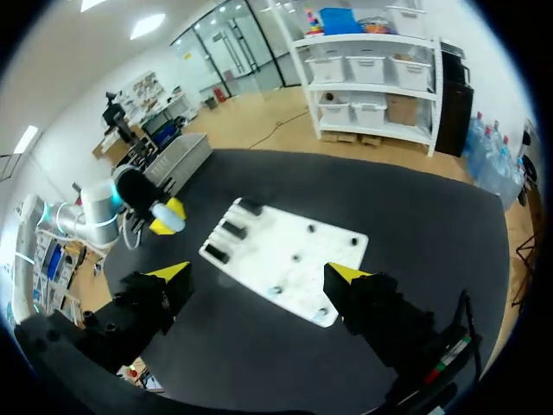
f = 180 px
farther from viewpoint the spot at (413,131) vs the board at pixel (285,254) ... spot at (413,131)
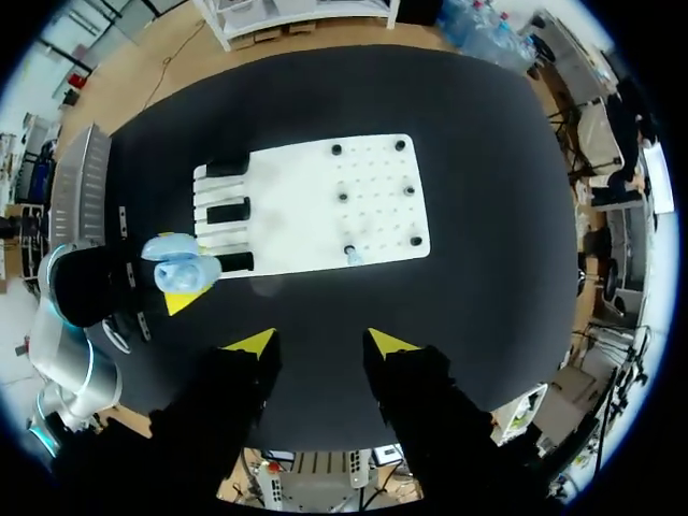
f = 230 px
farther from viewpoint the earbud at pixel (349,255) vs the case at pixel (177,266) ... earbud
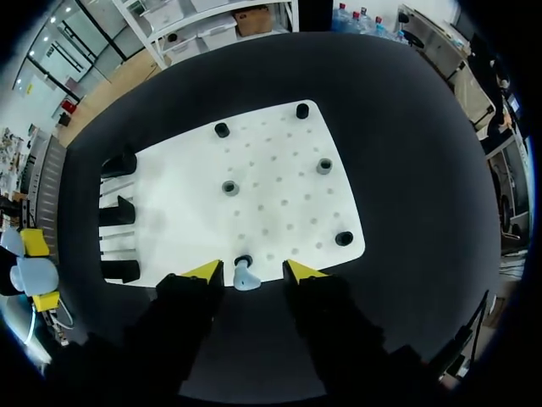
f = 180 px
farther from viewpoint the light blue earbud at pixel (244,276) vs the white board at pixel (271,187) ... white board
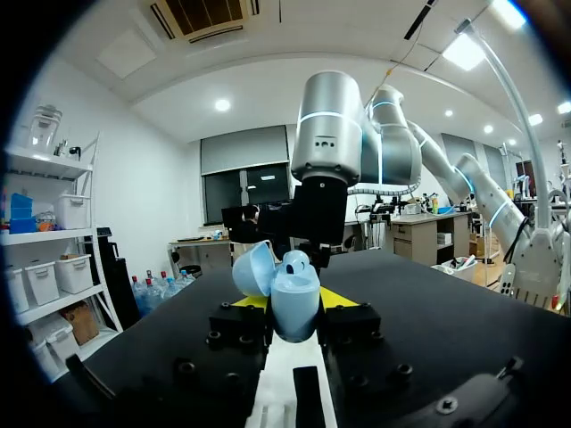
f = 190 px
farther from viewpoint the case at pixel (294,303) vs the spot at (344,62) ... spot at (344,62)
